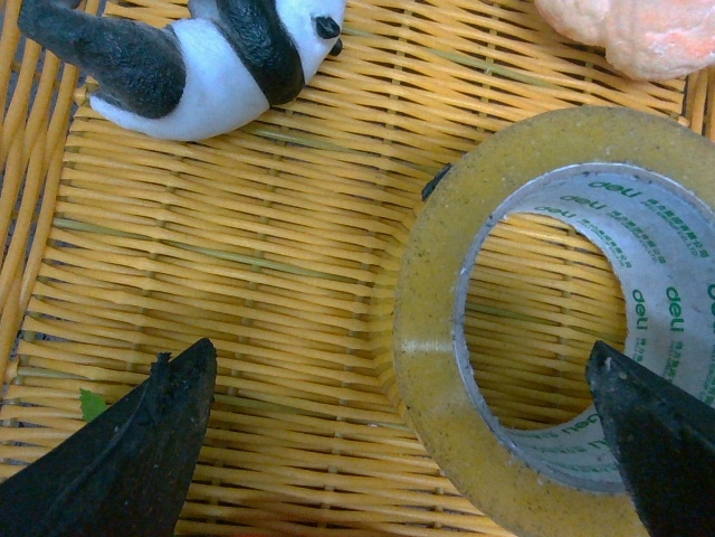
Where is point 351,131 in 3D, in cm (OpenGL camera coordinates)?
(-0.2, 5.0, -15.5)

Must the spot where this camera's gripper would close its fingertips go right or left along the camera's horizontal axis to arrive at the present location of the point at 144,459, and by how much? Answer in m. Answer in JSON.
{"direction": "left", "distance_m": 0.045}

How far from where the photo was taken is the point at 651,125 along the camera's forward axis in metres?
0.112

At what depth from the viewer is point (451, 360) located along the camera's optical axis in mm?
100

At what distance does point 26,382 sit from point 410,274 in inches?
4.84

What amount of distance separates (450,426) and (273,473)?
2.72 inches

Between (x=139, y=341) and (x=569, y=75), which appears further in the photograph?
(x=569, y=75)

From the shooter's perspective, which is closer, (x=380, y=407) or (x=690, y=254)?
(x=690, y=254)

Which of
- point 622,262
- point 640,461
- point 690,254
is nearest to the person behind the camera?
point 640,461

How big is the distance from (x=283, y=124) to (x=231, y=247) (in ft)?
0.150

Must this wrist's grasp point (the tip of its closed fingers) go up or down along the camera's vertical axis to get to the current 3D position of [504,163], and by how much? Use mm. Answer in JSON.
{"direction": "up", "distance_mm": 45}

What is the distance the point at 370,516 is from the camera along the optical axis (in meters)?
0.141

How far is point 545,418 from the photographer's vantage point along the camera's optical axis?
15.1 centimetres

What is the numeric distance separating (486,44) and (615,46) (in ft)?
0.145

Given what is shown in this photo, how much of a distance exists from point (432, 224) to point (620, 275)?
0.087 meters

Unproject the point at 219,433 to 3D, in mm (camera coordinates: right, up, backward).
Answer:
(-43, -50, -139)

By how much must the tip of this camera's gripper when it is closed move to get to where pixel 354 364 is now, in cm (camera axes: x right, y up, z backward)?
(-1.1, -1.1, -4.4)

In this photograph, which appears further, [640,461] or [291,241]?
[291,241]

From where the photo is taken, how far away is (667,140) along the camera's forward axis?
0.112m

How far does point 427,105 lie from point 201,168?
3.22 inches

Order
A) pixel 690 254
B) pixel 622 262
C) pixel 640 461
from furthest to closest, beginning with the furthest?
pixel 622 262 > pixel 690 254 > pixel 640 461

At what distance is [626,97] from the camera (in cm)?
16.6

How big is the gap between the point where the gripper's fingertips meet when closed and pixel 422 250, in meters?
0.025

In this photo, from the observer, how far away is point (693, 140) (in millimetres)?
112

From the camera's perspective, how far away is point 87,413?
12.7cm

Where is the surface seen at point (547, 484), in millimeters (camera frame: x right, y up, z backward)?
(43, -47, -99)

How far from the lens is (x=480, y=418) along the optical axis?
3.93 inches
